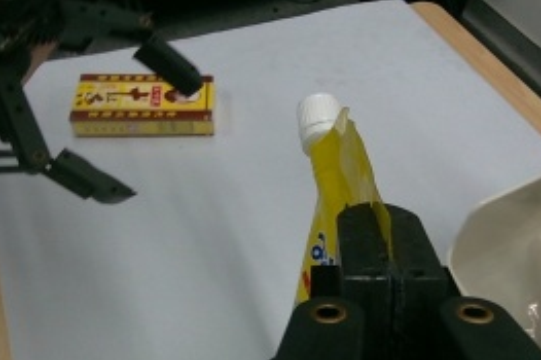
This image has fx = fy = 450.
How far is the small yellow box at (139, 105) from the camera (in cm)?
38.8
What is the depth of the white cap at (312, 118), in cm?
19.3
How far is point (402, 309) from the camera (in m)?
0.079
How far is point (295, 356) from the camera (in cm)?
6.1
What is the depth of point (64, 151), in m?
0.217
